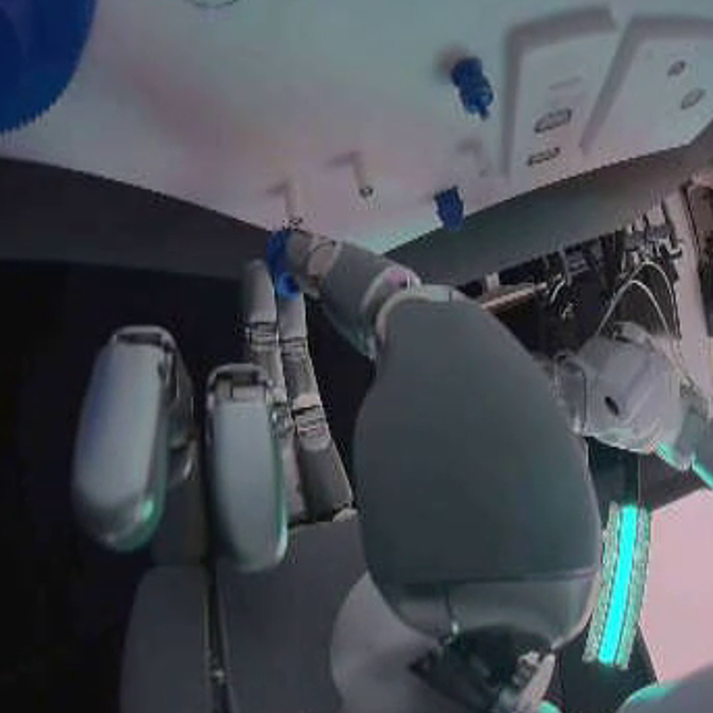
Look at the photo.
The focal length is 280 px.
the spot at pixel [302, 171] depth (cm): 14
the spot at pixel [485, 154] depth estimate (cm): 16
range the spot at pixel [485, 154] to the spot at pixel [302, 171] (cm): 12
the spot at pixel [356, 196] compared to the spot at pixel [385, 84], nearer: spot at pixel [385, 84]
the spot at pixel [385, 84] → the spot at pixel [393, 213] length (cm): 12
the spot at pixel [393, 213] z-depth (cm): 21
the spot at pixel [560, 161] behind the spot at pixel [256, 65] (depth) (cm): 9
